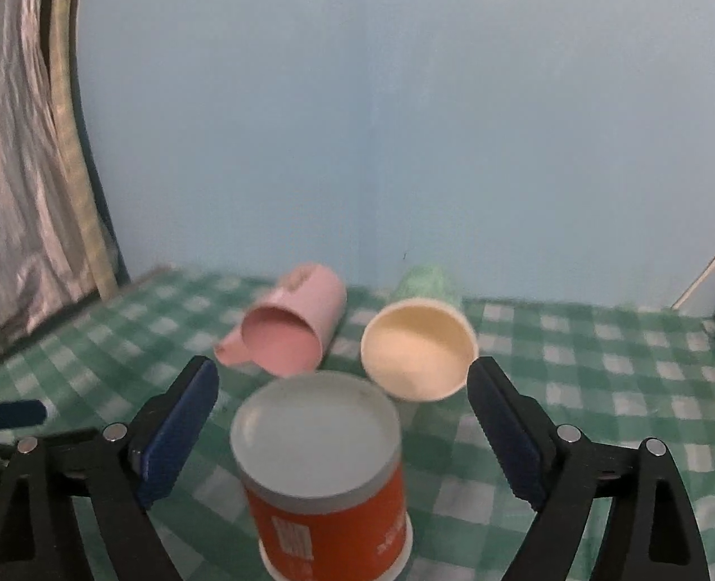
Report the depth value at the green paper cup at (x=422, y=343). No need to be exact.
12 in.
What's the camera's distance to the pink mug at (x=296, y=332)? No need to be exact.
13 in.
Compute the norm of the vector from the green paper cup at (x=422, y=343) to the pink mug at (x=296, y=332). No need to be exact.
5 in.
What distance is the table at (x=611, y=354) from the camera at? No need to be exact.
11 in.
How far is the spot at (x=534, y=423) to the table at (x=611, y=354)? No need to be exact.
12 in.
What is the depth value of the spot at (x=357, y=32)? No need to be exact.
12 in.
